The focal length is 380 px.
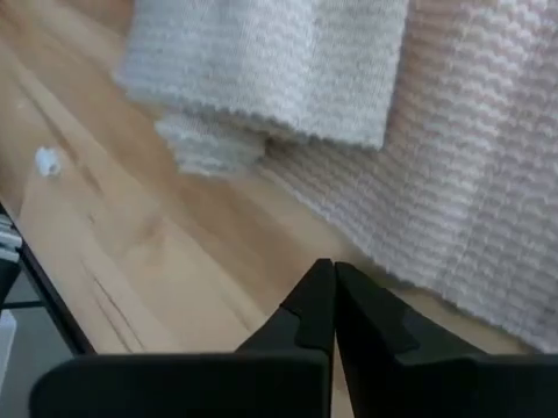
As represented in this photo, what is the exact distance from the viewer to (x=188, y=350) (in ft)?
0.505

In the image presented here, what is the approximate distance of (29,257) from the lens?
0.243 meters

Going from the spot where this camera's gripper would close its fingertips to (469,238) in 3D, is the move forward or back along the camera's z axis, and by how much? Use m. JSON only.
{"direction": "back", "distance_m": 0.020}

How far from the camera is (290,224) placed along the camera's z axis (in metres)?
0.121

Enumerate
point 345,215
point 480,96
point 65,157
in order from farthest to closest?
point 65,157 > point 345,215 > point 480,96

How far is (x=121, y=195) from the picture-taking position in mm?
178

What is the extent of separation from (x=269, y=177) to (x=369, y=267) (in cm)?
4.4

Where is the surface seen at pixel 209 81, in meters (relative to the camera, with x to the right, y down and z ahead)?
(-0.016, -0.029, 0.087)

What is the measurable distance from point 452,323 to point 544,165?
0.142ft

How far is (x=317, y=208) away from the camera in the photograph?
114 millimetres

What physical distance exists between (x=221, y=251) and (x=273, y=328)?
0.252 ft

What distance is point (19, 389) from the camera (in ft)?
7.464

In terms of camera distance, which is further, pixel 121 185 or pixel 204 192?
pixel 121 185

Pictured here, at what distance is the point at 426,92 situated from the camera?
9.3 cm

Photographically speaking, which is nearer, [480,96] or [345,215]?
[480,96]

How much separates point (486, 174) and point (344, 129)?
0.035m

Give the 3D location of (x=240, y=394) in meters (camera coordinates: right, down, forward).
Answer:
(-0.004, 0.018, 0.036)

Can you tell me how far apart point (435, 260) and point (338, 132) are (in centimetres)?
4.1

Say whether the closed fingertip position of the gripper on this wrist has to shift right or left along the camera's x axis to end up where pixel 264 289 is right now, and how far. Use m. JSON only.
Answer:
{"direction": "left", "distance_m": 0.021}

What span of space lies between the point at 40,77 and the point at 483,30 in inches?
9.18

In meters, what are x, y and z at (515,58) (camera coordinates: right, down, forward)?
(0.053, -0.034, 0.081)

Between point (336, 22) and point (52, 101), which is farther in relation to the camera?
point (52, 101)

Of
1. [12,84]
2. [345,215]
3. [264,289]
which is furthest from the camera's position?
[12,84]

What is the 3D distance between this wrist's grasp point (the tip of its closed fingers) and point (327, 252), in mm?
8

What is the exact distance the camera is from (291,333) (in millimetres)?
64

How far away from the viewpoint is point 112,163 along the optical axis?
18.2 centimetres

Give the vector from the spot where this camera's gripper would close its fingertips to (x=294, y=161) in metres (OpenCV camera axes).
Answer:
(-0.011, -0.034, 0.010)
